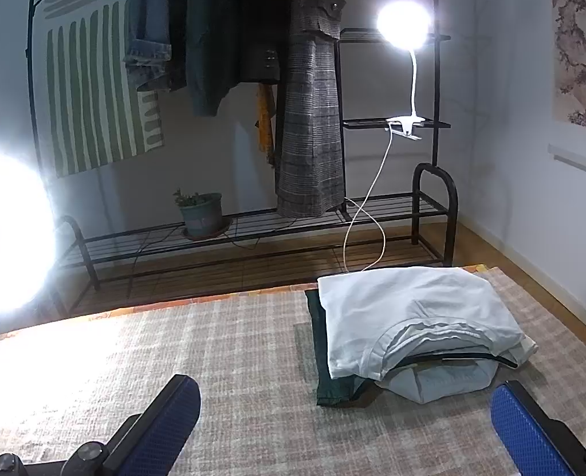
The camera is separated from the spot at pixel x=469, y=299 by 459 mm.
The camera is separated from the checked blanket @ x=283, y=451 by 328 mm.
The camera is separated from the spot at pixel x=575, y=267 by 906 mm.
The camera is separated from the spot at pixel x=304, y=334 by 512 mm.
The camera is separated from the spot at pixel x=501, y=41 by 1111 mm.
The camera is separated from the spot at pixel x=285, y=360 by 462 mm.
